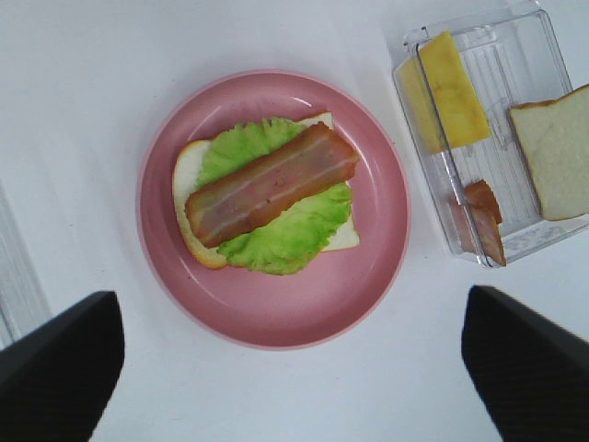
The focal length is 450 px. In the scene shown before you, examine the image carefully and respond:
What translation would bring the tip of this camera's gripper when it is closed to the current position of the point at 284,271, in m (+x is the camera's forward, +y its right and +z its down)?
(0.215, -0.006, 0.021)

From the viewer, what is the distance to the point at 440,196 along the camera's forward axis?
395mm

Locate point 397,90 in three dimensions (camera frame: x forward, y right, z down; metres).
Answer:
(0.400, 0.092, -0.096)

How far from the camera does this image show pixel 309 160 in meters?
0.341

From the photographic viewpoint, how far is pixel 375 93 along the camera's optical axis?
0.394 metres

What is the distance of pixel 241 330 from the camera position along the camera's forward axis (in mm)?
337

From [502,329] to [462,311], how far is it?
0.323m

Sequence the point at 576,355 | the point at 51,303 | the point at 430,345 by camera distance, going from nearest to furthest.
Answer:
the point at 576,355 → the point at 51,303 → the point at 430,345

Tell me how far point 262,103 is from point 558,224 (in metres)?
0.279

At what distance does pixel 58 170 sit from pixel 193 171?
9.8 cm

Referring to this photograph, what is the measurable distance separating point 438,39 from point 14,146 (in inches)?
12.16

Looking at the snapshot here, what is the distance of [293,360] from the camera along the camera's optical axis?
0.361 metres

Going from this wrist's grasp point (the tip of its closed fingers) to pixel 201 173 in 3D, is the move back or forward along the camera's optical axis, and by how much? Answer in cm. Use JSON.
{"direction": "forward", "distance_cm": 20.3}

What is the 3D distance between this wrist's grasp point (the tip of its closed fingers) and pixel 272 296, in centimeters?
23.8

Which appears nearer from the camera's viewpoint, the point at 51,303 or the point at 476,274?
the point at 51,303

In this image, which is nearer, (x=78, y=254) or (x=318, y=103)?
(x=78, y=254)

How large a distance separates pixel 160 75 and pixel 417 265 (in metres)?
0.262

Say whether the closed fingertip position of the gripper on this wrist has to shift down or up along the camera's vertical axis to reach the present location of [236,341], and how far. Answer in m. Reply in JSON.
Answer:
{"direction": "down", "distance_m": 0.068}

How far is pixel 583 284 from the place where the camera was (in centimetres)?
43.5

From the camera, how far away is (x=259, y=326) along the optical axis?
13.52 inches

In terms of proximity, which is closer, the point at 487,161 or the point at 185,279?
the point at 185,279

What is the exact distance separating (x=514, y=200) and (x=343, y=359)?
21.3cm

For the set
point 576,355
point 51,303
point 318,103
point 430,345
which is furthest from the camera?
point 430,345

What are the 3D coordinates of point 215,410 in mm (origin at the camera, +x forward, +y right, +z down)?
(345, -58, 158)

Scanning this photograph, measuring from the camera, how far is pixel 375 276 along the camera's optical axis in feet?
1.199

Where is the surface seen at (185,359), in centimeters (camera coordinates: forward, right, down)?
(34.2, -8.0, 11.9)

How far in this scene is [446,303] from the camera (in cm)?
39.8
